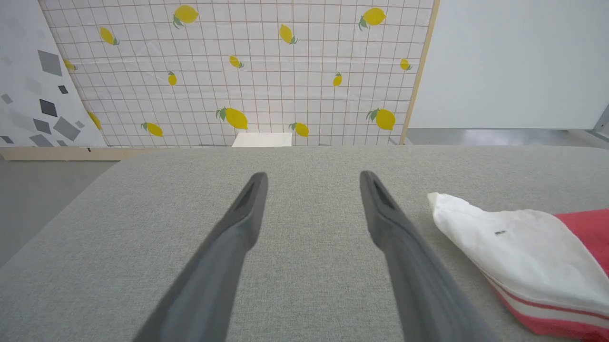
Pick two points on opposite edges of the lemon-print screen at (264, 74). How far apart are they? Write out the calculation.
Real size ≈ 127.2 cm
Edge pixels: (69, 74), (419, 74)
Size in pixels = 419 − 69 = 350 px
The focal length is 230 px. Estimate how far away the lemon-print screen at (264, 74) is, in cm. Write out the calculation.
Depth = focal length × real size ÷ size in pixels = 230 × 127.2 ÷ 350 = 83.6 cm
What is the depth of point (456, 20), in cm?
89.4
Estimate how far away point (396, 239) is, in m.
0.07
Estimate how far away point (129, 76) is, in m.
0.82
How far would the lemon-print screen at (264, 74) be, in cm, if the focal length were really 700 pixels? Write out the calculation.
Depth = focal length × real size ÷ size in pixels = 700 × 127.2 ÷ 350 = 254.4 cm
